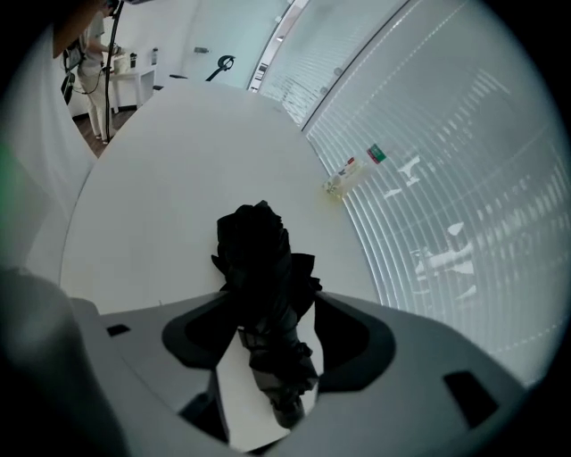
Between the point at (268, 154) and the point at (285, 205), which is nearer the lens?
A. the point at (285, 205)
B. the point at (268, 154)
A. the point at (285, 205)

The point at (288, 195): how much farther than the point at (203, 217)?
A. 45 mm
B. 97 mm
B. 97 mm

How much greater is the camera distance to the point at (349, 277) than to the point at (174, 170)?
A. 244 mm
B. 134 mm
C. 74 mm
C. 74 mm

What's the depth of the point at (346, 129) in this frame?
A. 246 mm
B. 387 mm
C. 958 mm
D. 609 mm
B. 387 mm

